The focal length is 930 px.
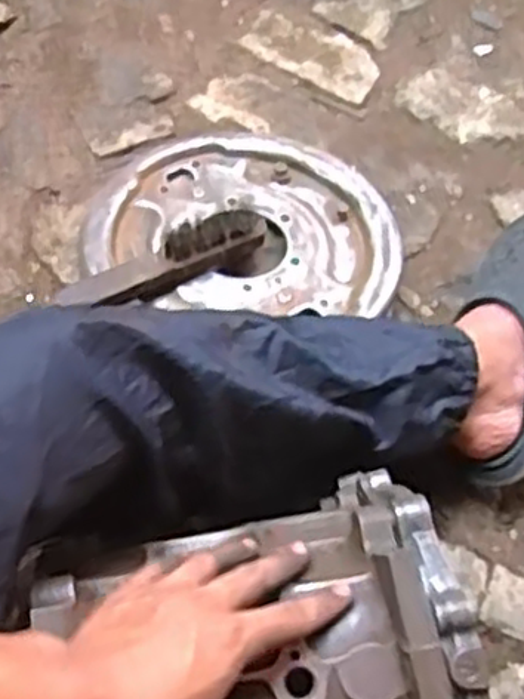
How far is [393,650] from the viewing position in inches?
21.16

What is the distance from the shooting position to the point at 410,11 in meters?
1.105

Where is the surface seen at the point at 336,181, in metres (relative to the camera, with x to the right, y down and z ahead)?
(0.072, -0.171, 0.945)

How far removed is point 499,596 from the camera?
32.68 inches

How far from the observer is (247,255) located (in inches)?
35.82

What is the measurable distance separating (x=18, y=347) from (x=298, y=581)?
0.217 m

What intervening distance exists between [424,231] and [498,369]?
0.734ft

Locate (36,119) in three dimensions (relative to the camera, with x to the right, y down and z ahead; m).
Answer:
(-0.249, -0.255, 0.982)

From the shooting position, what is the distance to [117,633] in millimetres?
477

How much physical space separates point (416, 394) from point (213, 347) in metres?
0.197

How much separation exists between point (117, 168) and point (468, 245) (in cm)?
37.1

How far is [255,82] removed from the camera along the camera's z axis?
1033mm

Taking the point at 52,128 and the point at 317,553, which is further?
the point at 52,128

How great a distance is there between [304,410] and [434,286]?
1.141ft

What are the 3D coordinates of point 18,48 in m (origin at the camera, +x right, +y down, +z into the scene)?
(-0.276, -0.343, 1.001)

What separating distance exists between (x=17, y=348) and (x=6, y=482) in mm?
77

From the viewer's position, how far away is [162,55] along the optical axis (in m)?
1.030

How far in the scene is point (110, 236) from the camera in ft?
2.924

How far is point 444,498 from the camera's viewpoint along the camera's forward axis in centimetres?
85.4
